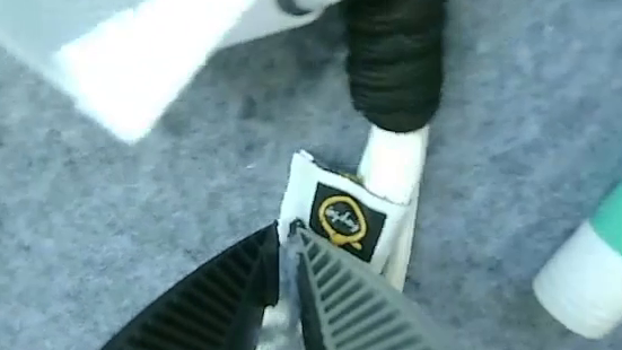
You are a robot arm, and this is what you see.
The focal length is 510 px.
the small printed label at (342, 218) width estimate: 1.7 centimetres.
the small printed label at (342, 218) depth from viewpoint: 11.7 centimetres.
